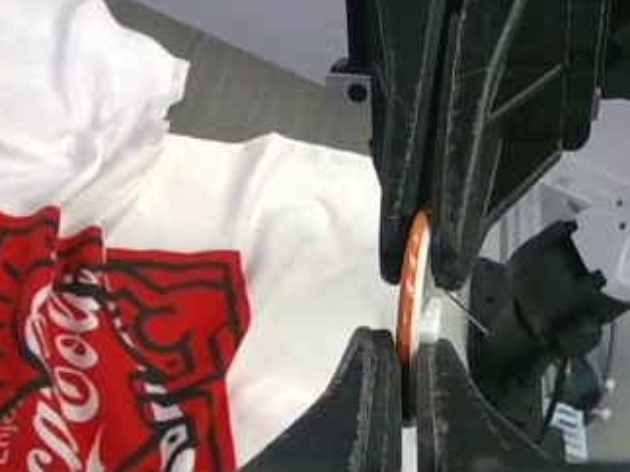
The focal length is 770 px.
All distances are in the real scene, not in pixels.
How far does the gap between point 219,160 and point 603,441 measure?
409 millimetres

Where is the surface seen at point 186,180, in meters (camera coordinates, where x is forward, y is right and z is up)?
(0.639, -0.102, 0.045)

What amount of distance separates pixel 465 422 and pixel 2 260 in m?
0.500

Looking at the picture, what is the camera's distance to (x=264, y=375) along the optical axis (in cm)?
55.6

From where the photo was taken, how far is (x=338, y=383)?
0.111 m

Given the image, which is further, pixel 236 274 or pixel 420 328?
pixel 236 274

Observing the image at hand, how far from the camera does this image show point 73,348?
0.507m

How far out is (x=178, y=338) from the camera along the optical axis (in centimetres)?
55.0

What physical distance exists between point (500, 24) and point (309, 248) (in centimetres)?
48.9

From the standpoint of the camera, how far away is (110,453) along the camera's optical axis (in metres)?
0.478

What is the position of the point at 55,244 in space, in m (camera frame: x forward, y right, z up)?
(0.537, -0.171, -0.006)

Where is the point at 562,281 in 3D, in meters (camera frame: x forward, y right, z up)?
(0.537, 0.179, -0.033)

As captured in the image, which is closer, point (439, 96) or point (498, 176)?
point (439, 96)

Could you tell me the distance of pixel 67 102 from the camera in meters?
0.643

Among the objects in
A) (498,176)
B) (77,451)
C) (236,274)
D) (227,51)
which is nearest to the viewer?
(498,176)

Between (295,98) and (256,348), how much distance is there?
290 mm

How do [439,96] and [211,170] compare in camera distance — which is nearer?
[439,96]

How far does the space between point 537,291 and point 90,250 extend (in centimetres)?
31.8

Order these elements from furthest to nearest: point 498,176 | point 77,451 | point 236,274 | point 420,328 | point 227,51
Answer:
point 227,51, point 236,274, point 77,451, point 498,176, point 420,328

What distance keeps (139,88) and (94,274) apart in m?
0.209

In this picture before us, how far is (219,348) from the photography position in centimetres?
53.8

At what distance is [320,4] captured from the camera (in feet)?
2.538

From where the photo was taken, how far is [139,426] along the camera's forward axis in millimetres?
492
